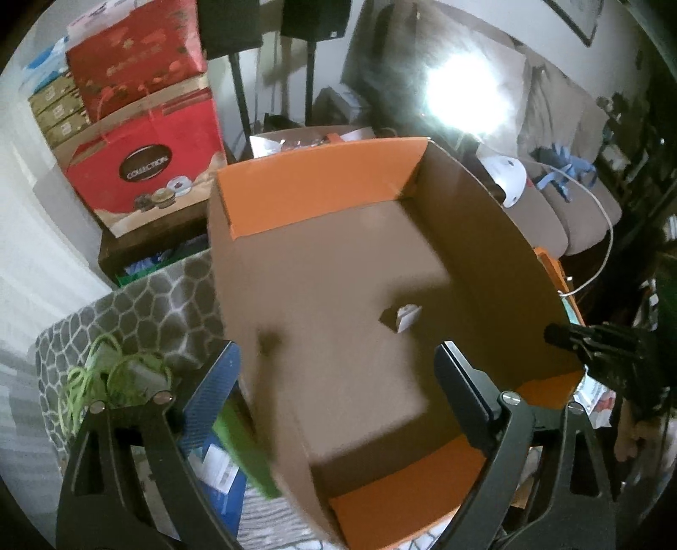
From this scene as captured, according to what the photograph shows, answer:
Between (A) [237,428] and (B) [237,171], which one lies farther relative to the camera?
(B) [237,171]

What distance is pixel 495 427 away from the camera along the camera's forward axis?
60 mm

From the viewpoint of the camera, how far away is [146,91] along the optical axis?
314 millimetres

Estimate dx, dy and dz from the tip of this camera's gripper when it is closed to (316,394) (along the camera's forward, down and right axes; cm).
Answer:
(7.5, 6.8, -1.6)

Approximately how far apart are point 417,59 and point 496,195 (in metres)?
0.476

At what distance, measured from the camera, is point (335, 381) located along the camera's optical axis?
21.3cm

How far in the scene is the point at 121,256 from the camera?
0.466 meters

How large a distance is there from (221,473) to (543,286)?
33.1cm

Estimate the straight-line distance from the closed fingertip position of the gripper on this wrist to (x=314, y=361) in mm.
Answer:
100

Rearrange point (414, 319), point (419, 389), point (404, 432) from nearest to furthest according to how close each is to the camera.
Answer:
point (404, 432)
point (419, 389)
point (414, 319)

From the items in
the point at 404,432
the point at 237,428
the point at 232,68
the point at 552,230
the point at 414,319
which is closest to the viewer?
the point at 237,428

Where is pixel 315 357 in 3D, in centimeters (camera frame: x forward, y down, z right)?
(22.2, 7.4, -1.8)

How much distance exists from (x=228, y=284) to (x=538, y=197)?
103.1cm

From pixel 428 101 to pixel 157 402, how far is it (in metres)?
0.634

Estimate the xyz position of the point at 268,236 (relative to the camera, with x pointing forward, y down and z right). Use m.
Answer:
(0.278, -0.040, -0.074)

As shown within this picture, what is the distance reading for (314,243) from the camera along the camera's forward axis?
0.281 meters

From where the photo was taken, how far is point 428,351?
0.234m

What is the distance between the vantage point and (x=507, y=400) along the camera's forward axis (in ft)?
0.212

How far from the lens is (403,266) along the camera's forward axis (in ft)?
0.914

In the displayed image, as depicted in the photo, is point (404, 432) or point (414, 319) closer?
point (404, 432)

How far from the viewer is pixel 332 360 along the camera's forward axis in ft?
0.728

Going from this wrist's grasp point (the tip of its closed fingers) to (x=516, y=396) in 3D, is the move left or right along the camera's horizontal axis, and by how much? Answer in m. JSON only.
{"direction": "right", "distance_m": 0.061}

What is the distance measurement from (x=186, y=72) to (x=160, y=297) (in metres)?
0.441

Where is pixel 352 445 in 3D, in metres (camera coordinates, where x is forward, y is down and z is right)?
(0.185, 0.144, 0.014)

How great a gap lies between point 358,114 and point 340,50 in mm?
323

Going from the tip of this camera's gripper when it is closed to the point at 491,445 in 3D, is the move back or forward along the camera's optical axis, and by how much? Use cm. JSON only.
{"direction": "back", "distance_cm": 7.4}
